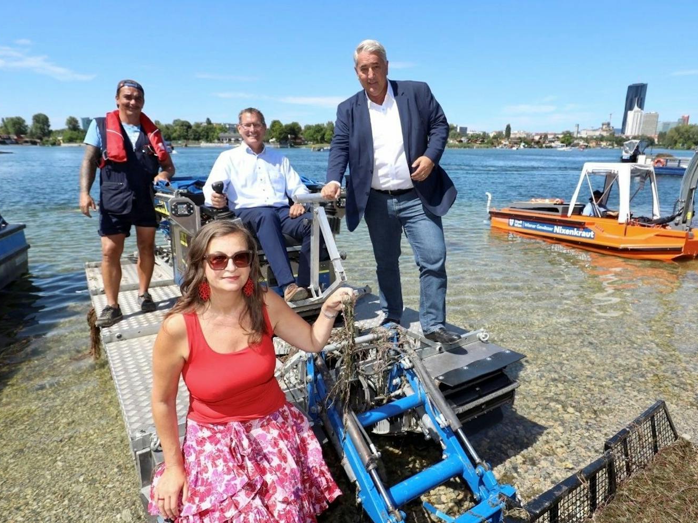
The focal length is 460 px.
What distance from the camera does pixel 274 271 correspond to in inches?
161

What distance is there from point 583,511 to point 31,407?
4319mm

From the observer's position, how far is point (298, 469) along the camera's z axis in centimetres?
212

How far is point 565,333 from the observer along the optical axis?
560cm

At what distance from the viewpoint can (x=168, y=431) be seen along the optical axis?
1999 millimetres

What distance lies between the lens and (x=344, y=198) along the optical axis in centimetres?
470

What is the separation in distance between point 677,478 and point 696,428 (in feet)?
4.73

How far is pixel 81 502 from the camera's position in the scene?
296 cm

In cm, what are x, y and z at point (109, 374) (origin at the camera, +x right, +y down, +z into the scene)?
(-237, 112, 472)

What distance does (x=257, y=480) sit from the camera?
78.5 inches

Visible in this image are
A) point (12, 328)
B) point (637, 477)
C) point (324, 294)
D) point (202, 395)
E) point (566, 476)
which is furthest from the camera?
point (12, 328)

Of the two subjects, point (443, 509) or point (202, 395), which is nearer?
point (202, 395)

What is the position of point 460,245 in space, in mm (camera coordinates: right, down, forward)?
(2856, -420, 11654)

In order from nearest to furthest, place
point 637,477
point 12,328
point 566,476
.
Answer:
point 637,477 < point 566,476 < point 12,328

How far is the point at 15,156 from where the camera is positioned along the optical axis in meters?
75.7

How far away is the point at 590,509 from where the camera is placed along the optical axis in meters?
2.30

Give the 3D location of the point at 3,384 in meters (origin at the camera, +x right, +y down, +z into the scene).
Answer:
(-3.26, 1.16, 4.54)

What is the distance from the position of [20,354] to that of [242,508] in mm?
4611

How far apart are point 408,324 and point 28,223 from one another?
1459cm

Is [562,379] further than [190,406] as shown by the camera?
Yes

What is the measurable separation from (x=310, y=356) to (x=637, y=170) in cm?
1125

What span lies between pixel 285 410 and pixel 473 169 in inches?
2087
